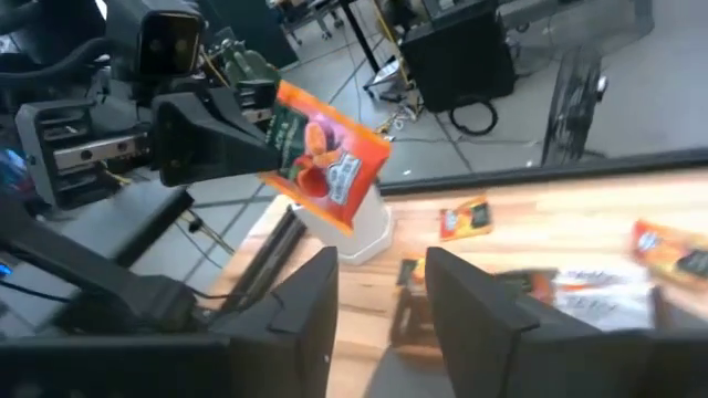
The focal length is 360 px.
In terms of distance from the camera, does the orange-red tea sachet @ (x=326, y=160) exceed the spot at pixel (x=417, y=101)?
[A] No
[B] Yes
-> A
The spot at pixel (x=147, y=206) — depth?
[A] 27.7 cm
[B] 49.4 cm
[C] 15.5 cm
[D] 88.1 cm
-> D
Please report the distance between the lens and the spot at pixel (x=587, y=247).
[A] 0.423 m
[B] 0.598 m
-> A
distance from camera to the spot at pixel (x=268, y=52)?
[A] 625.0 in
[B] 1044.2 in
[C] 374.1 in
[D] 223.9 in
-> D
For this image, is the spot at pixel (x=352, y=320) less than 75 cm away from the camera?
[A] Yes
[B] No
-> A
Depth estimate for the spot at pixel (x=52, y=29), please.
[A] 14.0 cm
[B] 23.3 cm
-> B
